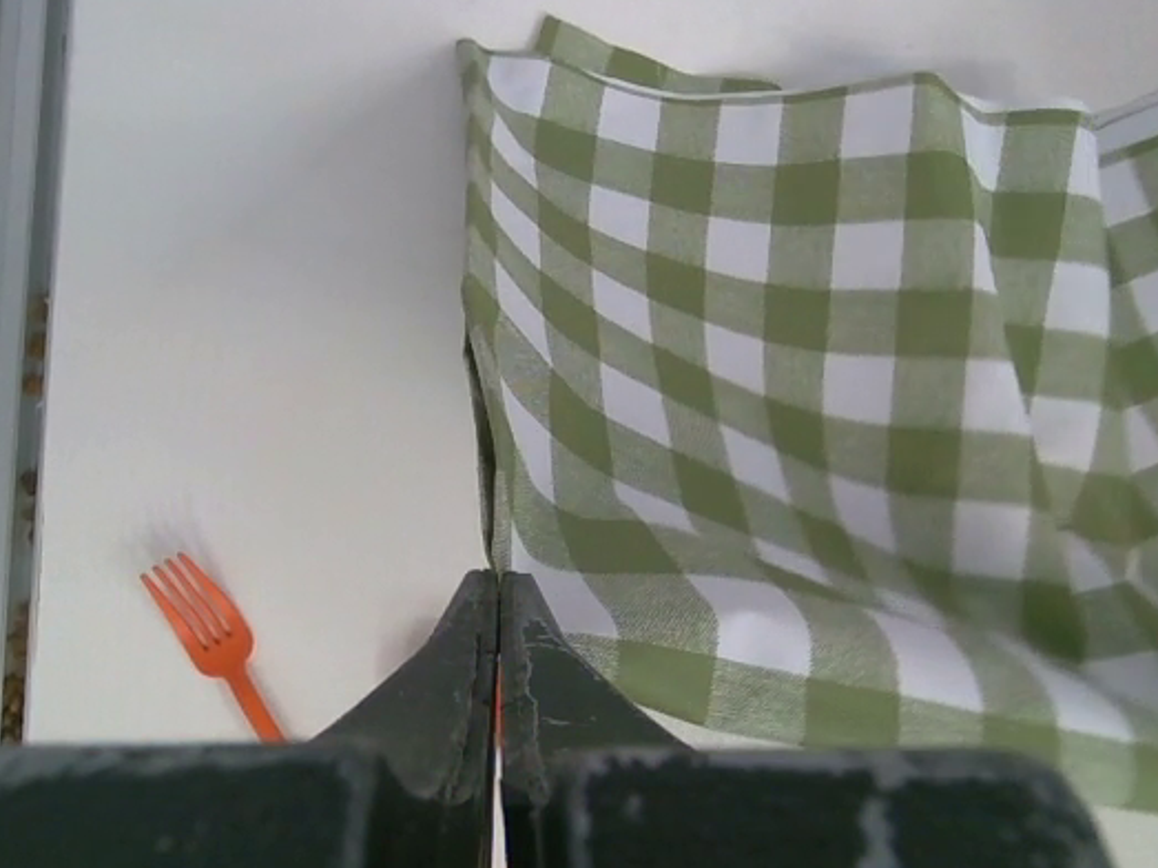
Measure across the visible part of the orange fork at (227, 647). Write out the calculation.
Actual size: about 2.2 cm
Endpoints: (198, 666), (250, 633)
Size in the image = sqrt((250 - 198)^2 + (666 - 633)^2) = 62 px
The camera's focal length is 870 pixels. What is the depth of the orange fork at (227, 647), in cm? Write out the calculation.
Depth = focal length * actual size / size in the image = 870 * 2.2 / 62 = 30.9 cm
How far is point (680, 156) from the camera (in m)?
0.352
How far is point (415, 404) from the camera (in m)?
0.333
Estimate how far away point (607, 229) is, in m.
0.349
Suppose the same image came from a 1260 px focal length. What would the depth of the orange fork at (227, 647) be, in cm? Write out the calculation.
Depth = focal length * actual size / size in the image = 1260 * 2.2 / 62 = 44.7 cm
